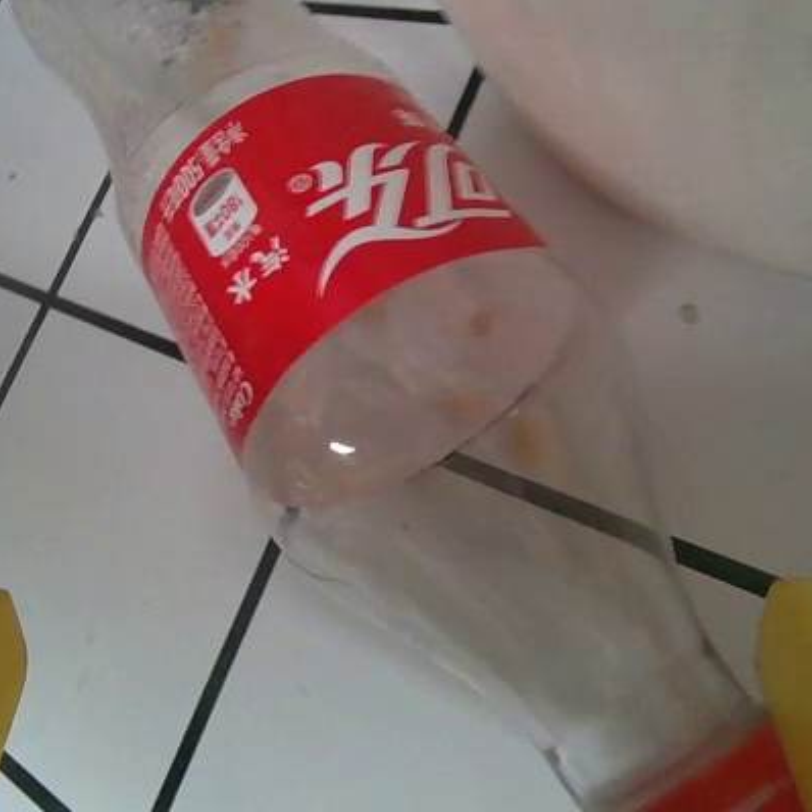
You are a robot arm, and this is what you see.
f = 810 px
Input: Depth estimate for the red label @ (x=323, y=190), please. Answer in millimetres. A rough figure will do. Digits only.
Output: 116
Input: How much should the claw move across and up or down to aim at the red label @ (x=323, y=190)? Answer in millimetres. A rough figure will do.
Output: left: 9 / up: 39
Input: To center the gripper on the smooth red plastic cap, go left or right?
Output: right
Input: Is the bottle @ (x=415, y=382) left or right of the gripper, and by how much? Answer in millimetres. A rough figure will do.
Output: right: 4
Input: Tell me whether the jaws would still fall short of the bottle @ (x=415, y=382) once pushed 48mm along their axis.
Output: No.
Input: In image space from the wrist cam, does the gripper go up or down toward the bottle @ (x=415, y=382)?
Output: up
